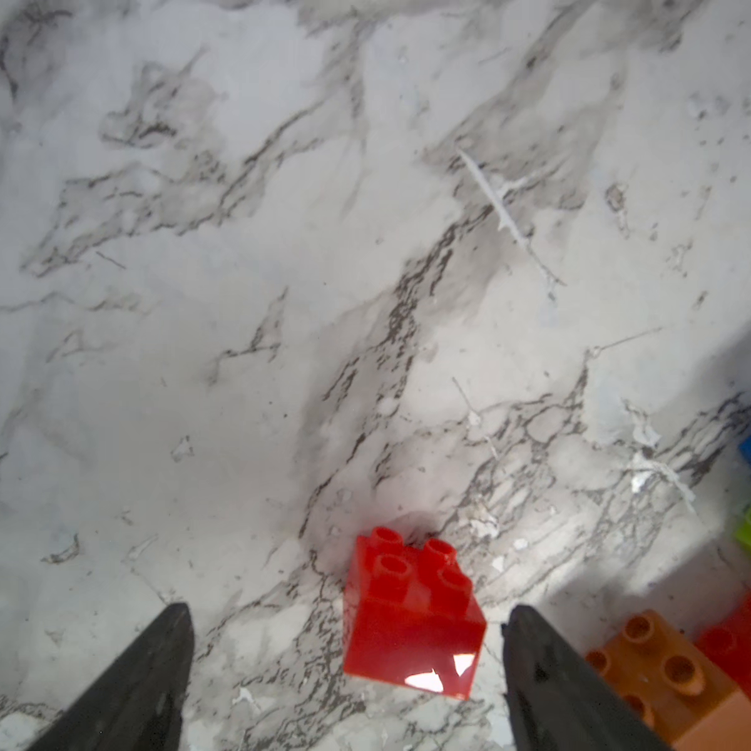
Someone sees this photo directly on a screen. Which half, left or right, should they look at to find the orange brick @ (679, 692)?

Right

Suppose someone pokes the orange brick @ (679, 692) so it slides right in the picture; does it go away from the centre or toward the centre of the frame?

Away from the centre

